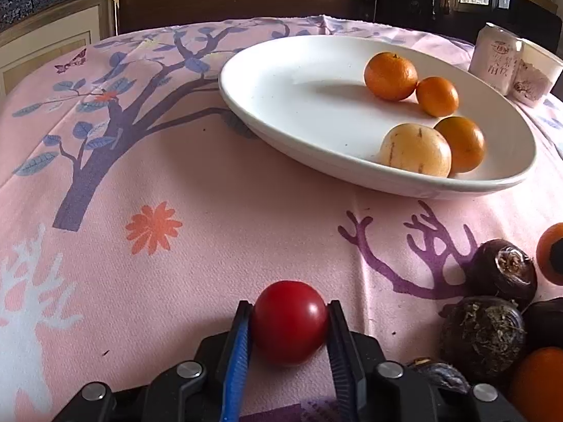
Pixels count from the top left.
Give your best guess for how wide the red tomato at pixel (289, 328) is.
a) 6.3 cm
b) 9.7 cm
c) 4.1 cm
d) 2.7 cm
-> d
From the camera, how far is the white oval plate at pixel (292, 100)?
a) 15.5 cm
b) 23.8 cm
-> b
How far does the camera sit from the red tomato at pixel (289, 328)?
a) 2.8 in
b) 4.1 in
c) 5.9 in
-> b
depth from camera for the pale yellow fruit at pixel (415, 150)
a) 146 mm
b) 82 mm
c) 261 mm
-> a
